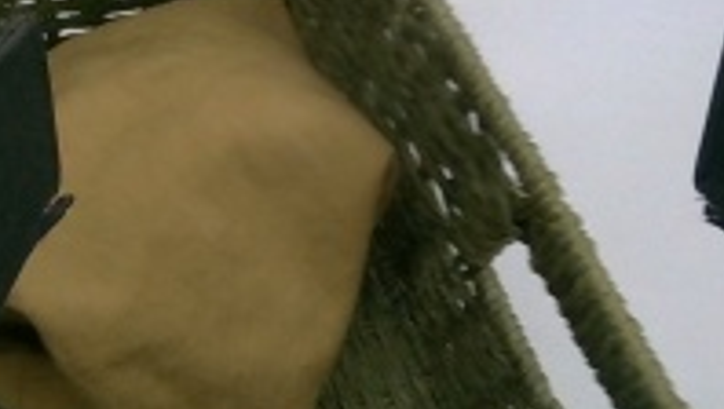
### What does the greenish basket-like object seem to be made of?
Woven cord or fiber

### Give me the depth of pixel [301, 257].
~20cm

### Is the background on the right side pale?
Yes, the background on the right is pale.

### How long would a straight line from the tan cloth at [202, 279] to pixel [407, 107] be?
~7cm

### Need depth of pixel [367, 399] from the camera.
~26cm

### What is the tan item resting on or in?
The tan item is resting on the greenish woven object.

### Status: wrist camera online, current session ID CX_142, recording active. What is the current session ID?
CX_142

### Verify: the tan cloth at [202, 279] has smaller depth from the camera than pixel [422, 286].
Yes

